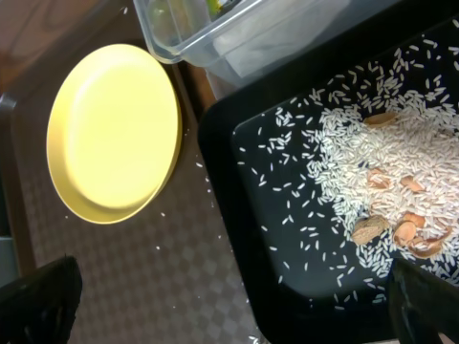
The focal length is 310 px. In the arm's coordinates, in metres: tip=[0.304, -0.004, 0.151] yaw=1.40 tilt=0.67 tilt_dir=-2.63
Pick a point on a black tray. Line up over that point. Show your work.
Black tray: at (299, 318)
Where the gripper would land: (323, 232)
Gap right in the picture ≈ -0.018 m
Gap up in the picture ≈ -0.068 m
Picture right, in the arm's axes = (cos(yaw), sin(yaw)) = (cos(1.40), sin(1.40)) = (0.170, 0.985)
Picture up, in the arm's axes = (-sin(yaw), cos(yaw)) = (-0.985, 0.170)
Move = gap right × picture right + gap up × picture up = -0.018 × (0.170, 0.985) + (-0.068) × (-0.985, 0.170) = (0.064, -0.029) m
New position = tip + move = (0.304, -0.004) + (0.064, -0.029) = (0.368, -0.033) m
Distance to move = √(0.064² + (-0.029)²) = 0.070 m
Lined up before the move (within 0.02 m)? 0.070 ≥ 0.02, so no
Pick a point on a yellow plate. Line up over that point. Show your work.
Yellow plate: at (114, 128)
Where the gripper would land: (323, 232)
Gap right in the picture ≈ -0.215 m
Gap up in the picture ≈ 0.097 m
Picture right, in the arm's axes = (cos(yaw), sin(yaw)) = (cos(1.40), sin(1.40)) = (0.170, 0.985)
Picture up, in the arm's axes = (-sin(yaw), cos(yaw)) = (-0.985, 0.170)
Move = gap right × picture right + gap up × picture up = -0.215 × (0.170, 0.985) + 0.097 × (-0.985, 0.170) = (-0.132, -0.195) m
New position = tip + move = (0.304, -0.004) + (-0.132, -0.195) = (0.172, -0.199) m
Distance to move = √((-0.132)² + (-0.195)²) = 0.235 m
Lined up before the move (within 0.02 m)? 0.235 ≥ 0.02, so no
